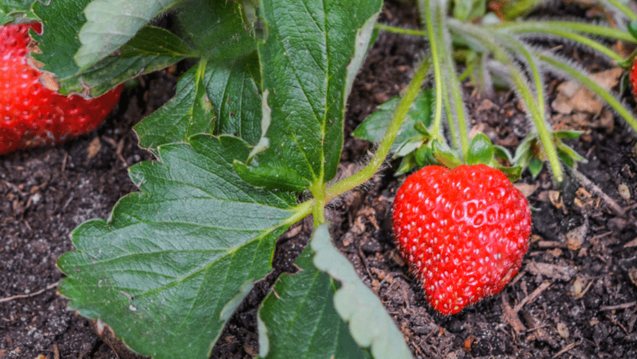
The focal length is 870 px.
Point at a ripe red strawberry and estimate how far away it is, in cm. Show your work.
Position in the image: (460, 232)
Endpoints: (449, 169), (474, 302)
Size in pixels = sqrt((474 - 449)**2 + (302 - 169)**2) = 135 px
Real size ~ 3.0 cm
Distance from the camera = focal length * real size / size in pixels = 870 * 3.0 / 135 = 19.3 cm
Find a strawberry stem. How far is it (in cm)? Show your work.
Position in the image: (387, 137)
Endpoints: (327, 201), (430, 62)
Size in pixels = sqrt((430 - 327)**2 + (201 - 62)**2) = 173 px
Real size ~ 4.1 cm
Distance from the camera = focal length * real size / size in pixels = 870 * 4.1 / 173 = 20.6 cm
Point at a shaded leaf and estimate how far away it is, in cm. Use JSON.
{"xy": [313, 49], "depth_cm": 19.5}
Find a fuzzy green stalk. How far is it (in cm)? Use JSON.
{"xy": [446, 74], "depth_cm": 22.8}
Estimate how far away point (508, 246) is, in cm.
19.6
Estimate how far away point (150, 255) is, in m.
0.192
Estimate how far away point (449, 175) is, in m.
0.198
